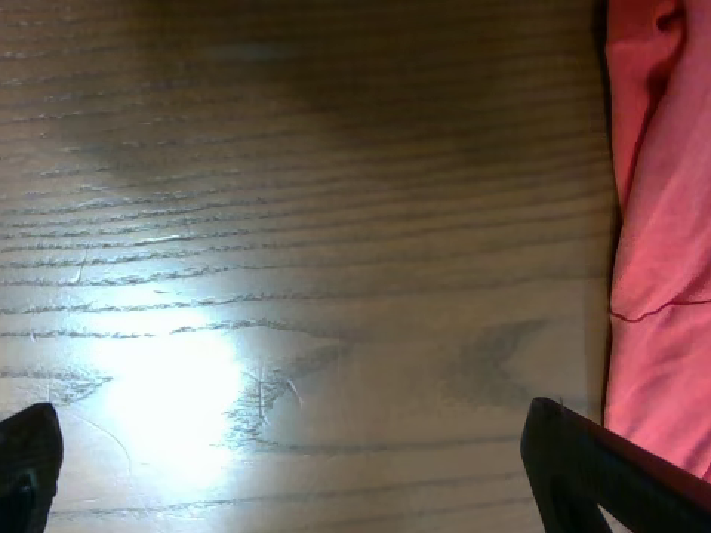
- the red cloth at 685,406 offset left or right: 6 inches right.
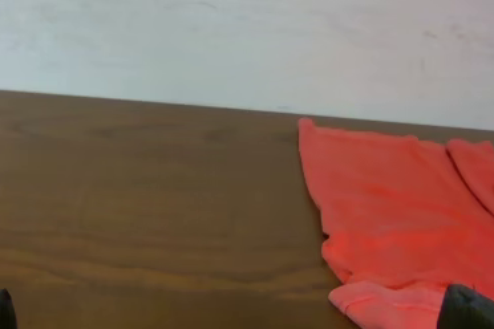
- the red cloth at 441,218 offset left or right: 8 inches right.
